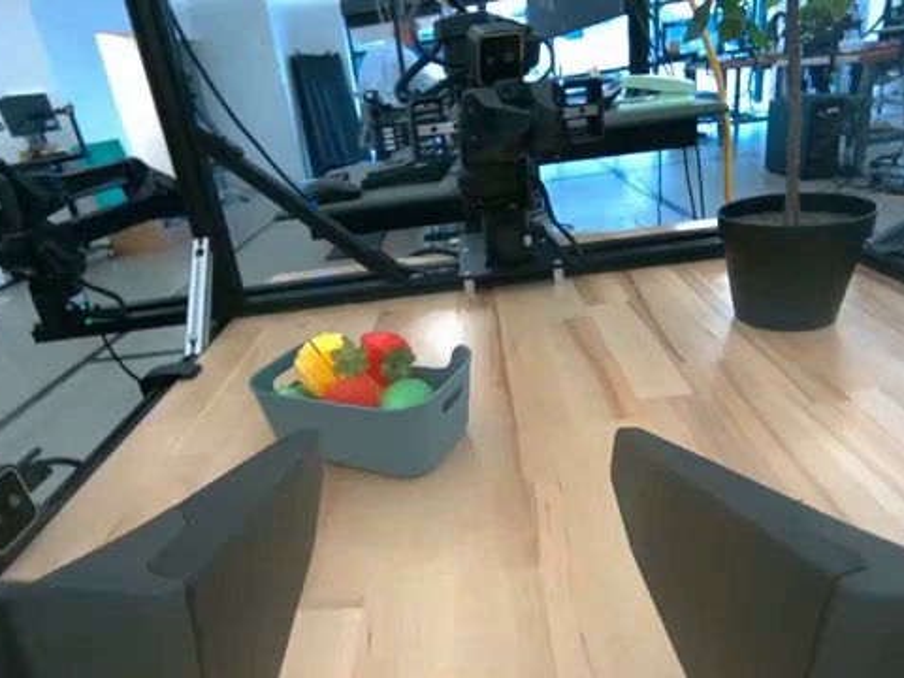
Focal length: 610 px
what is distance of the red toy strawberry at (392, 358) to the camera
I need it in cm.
43.7 centimeters
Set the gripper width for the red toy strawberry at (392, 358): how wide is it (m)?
0.033 meters
